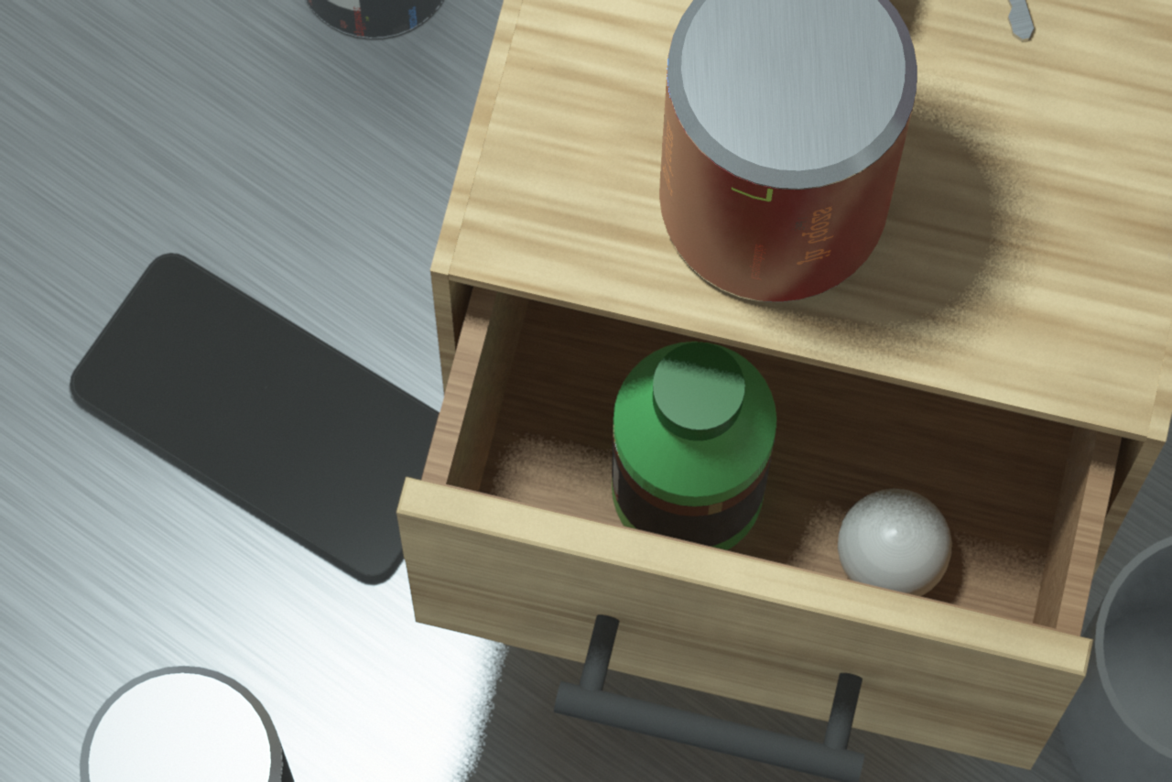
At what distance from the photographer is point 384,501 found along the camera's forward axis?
4.796 ft

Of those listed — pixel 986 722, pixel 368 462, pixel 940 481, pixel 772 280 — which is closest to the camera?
pixel 772 280

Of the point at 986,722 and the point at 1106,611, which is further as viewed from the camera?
the point at 1106,611

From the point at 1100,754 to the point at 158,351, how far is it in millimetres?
412

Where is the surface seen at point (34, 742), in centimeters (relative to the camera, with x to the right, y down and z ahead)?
(-21.8, 13.9, 144.0)

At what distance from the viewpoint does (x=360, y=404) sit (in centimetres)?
147.4

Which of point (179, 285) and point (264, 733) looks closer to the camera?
point (264, 733)

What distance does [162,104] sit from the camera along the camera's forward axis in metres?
1.522

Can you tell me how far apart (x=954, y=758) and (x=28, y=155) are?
0.456 meters

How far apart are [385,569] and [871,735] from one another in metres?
0.204

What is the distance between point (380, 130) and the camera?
1519mm

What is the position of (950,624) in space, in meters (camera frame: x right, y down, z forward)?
(0.114, 0.073, 1.140)

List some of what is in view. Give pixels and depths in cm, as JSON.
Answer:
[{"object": "ball", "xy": [895, 542], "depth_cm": 125.6}, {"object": "bottle", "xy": [692, 444], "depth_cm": 120.1}]

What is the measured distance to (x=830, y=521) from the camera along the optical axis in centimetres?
129.9

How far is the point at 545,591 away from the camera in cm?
120.1

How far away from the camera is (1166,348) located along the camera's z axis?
45.65 inches

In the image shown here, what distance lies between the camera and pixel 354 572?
1454 millimetres

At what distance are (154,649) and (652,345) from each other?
0.265 meters
